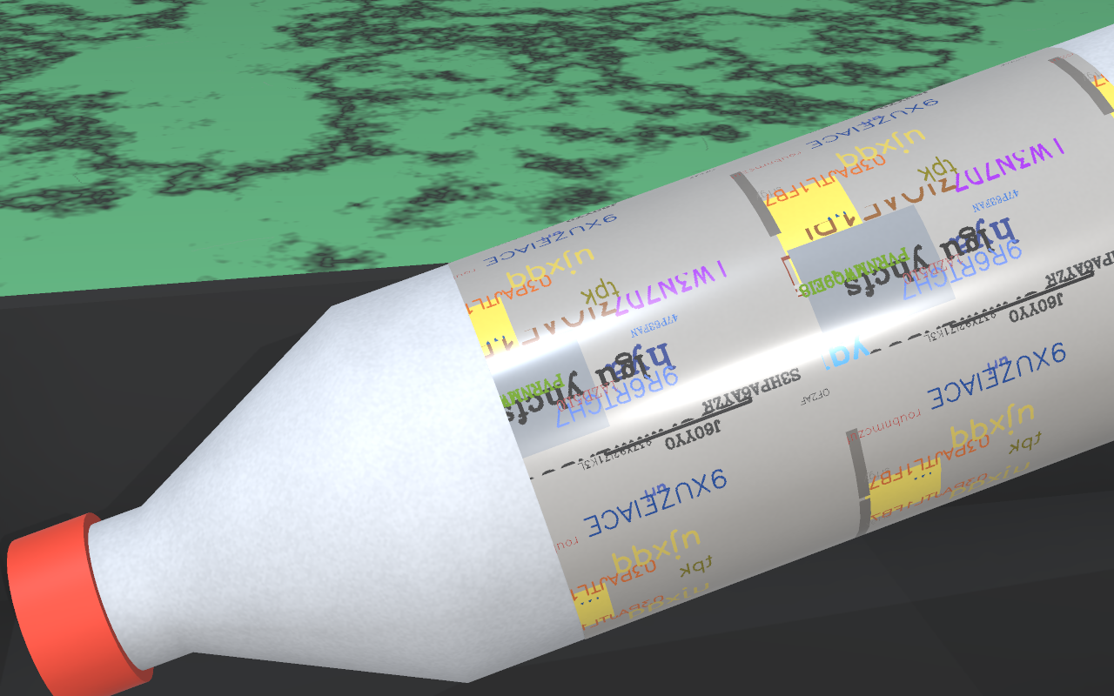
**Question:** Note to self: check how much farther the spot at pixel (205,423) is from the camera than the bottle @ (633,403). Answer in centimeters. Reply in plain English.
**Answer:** by 13.5 centimeters

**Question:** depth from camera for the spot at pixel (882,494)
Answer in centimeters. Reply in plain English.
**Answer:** The depth is 28.1 centimeters.

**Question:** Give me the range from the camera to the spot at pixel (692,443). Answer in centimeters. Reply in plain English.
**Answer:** 26.8 centimeters, roughly.

